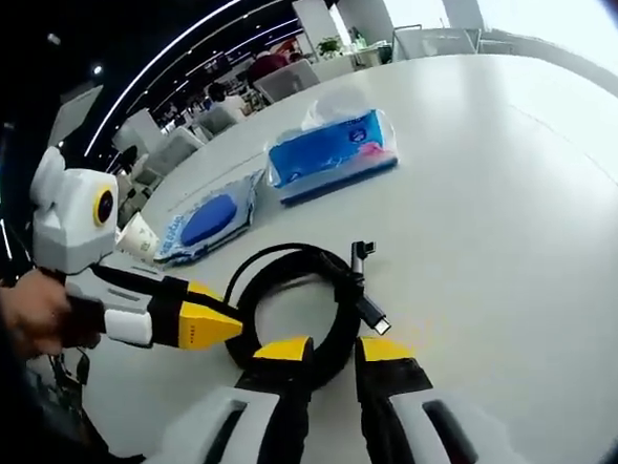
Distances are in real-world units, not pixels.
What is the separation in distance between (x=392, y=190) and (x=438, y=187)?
45 mm

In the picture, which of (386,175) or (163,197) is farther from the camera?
(163,197)

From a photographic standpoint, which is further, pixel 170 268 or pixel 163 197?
pixel 163 197

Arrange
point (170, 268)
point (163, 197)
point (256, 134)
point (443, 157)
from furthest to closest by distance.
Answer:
point (163, 197)
point (256, 134)
point (170, 268)
point (443, 157)

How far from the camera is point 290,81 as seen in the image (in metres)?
1.238

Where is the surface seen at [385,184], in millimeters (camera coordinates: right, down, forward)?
(78, -49, 214)

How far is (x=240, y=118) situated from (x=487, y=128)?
2506 mm

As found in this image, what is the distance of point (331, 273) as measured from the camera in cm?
15.7

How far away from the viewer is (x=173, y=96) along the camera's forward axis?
9.489 feet

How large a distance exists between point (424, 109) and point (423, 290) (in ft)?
1.048

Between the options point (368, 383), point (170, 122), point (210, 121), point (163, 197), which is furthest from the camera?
point (170, 122)

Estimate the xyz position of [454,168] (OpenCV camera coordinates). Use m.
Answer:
(0.150, -0.068, 0.188)

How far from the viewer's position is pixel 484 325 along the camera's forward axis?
96mm

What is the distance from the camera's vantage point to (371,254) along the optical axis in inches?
6.67

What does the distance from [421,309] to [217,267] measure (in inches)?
8.49

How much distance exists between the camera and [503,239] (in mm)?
122

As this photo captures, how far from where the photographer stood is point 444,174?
0.189 meters

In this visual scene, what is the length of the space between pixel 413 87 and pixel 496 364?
543 mm

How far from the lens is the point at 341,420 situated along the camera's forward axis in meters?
0.098

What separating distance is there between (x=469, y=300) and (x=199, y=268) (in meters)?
0.287

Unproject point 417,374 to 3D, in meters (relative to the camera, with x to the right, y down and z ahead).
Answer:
(0.041, 0.056, 0.066)

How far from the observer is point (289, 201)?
253mm

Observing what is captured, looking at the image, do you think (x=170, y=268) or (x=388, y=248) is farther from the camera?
(x=170, y=268)
